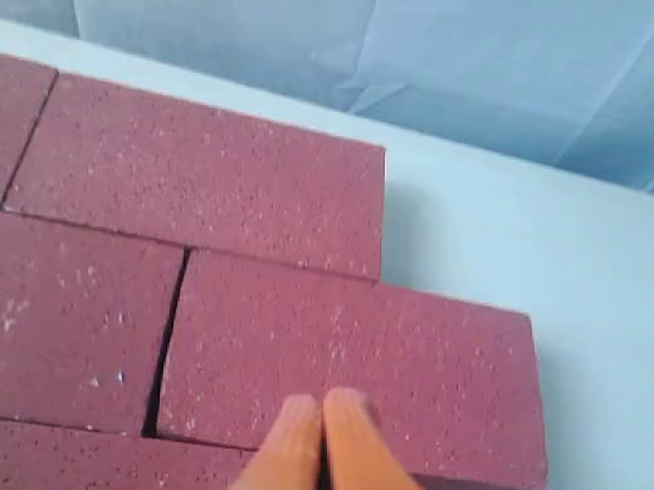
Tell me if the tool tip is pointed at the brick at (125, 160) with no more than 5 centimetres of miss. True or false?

false

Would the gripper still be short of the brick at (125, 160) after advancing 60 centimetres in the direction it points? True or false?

false

